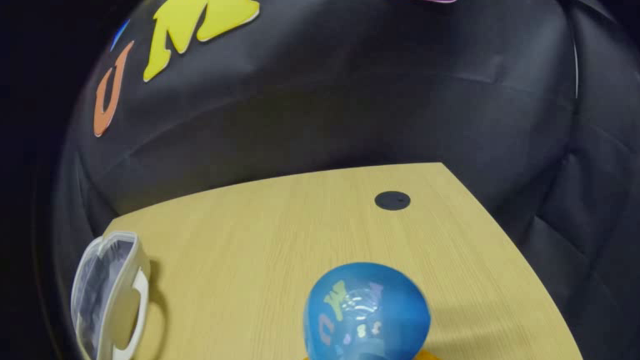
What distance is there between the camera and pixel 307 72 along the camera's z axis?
1.458ft

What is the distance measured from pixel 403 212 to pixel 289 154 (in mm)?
276

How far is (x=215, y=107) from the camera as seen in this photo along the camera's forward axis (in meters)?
0.483

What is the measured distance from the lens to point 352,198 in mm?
414

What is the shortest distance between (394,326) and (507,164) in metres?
0.606

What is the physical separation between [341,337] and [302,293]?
20.8 cm

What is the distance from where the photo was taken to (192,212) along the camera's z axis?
0.478 metres

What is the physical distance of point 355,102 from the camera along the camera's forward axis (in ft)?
1.541

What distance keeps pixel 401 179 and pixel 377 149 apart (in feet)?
0.325

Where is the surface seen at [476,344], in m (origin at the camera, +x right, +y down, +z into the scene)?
(0.133, 0.161, 0.153)

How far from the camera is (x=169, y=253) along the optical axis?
14.29 inches

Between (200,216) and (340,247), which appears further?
(200,216)

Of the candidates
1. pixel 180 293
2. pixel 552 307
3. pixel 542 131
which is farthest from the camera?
pixel 542 131

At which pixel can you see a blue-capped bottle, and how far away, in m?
[366,325], 0.063 m

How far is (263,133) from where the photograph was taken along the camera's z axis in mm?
512

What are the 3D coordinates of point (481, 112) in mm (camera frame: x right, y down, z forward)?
(317, -178, 449)

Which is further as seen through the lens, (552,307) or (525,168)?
(525,168)

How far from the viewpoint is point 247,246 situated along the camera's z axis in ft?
1.132
